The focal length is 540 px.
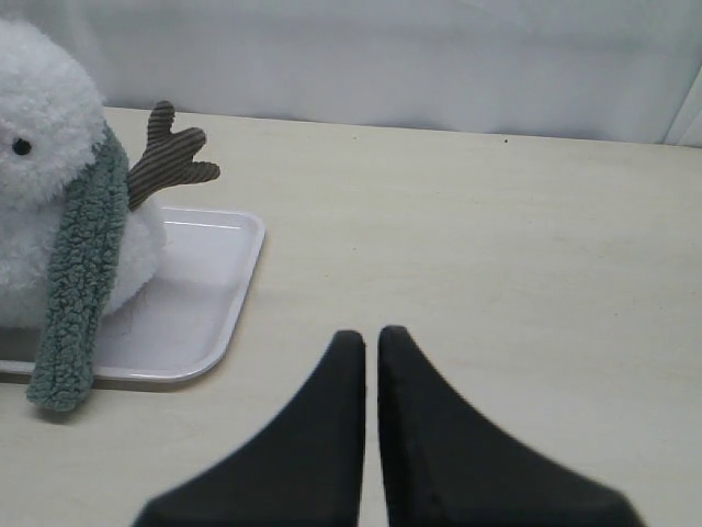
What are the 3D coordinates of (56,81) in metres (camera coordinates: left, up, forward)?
(0.156, 0.085, 0.290)

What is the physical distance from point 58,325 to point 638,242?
0.475m

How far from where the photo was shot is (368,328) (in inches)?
15.33

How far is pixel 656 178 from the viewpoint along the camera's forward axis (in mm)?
616

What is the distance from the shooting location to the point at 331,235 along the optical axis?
1.595 ft

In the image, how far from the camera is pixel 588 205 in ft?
1.822

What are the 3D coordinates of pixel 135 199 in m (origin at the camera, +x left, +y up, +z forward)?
(0.134, 0.027, 0.340)

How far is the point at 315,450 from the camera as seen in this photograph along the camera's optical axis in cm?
6.9

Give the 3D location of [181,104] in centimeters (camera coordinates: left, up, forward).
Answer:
(22.1, 18.0, 71.2)

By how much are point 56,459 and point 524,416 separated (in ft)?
0.879

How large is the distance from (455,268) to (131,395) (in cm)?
26.4

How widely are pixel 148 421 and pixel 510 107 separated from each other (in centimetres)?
56.1

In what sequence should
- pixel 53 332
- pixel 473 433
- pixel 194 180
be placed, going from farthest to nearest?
pixel 194 180 > pixel 53 332 > pixel 473 433

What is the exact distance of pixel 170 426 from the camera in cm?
31.3

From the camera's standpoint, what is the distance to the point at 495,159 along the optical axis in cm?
63.4

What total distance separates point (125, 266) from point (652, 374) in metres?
0.355

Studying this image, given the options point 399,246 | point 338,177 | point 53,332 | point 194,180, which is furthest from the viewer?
point 338,177

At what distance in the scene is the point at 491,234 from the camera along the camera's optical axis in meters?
0.503

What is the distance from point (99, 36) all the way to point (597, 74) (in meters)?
0.602

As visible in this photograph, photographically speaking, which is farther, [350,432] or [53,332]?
[53,332]

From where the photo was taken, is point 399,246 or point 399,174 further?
point 399,174

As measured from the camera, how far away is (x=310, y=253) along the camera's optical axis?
46.2 cm

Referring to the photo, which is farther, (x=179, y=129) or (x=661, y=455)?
(x=179, y=129)
